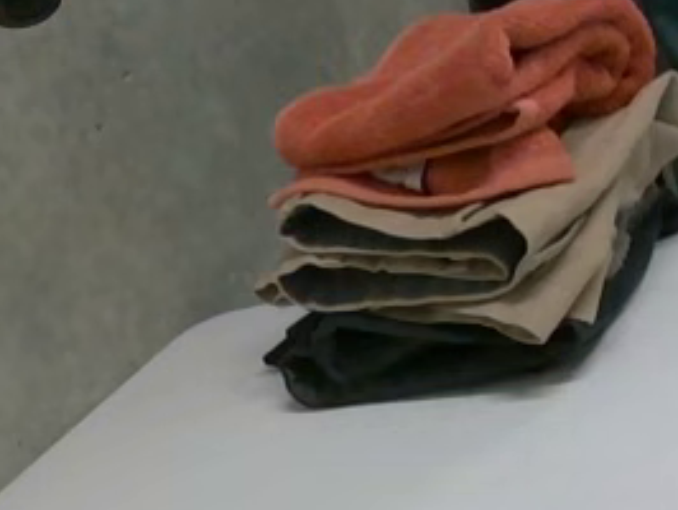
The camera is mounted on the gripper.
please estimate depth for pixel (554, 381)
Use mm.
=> 570
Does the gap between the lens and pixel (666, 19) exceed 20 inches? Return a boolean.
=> True
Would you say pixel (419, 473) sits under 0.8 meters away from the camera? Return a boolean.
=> True
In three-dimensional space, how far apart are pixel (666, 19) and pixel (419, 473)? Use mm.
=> 796
